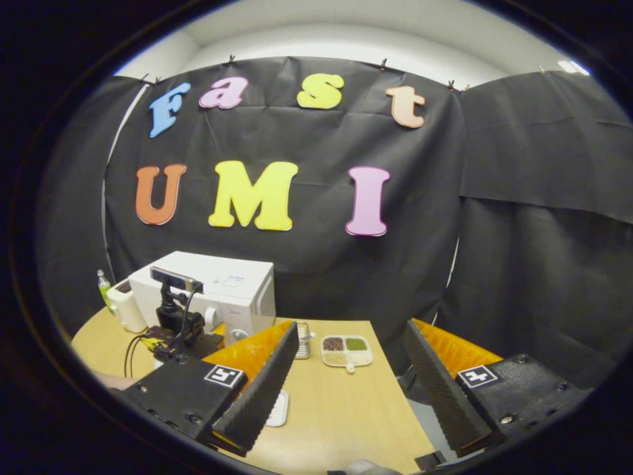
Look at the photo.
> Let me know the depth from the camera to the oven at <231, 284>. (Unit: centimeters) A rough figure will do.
53 centimeters
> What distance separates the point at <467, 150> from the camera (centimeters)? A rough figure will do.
71 centimeters
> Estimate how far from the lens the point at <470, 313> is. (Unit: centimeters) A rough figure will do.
66 centimeters
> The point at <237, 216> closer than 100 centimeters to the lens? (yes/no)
Yes
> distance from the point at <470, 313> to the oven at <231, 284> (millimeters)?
906 millimeters
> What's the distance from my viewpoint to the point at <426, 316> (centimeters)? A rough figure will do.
89 centimeters
